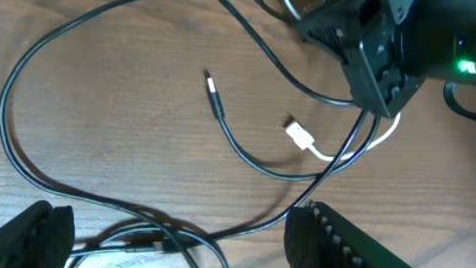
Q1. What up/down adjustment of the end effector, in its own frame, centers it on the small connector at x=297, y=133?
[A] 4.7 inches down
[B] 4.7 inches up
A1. A

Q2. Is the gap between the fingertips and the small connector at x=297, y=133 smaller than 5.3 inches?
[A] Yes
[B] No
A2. B

